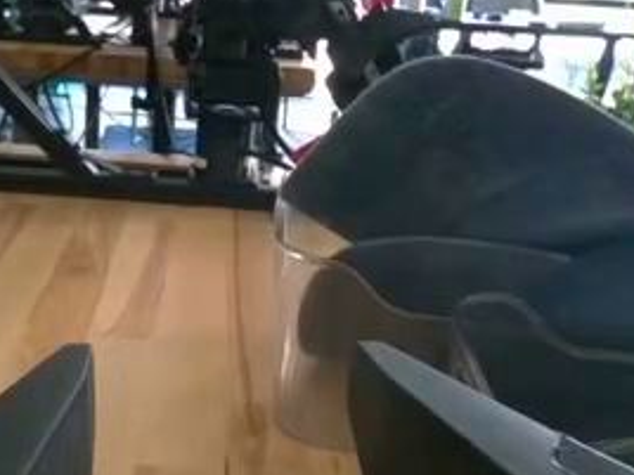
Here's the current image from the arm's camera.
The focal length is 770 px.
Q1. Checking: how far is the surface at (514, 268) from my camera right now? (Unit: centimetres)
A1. Approximately 38 cm.

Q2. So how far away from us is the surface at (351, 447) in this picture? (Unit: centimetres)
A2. Roughly 41 cm from the viewpoint.

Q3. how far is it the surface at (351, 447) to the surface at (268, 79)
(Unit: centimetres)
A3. About 40 cm.

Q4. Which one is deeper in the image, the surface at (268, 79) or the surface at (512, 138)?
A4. The surface at (268, 79) lies farther out.

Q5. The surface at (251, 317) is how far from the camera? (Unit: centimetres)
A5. Approximately 54 cm.

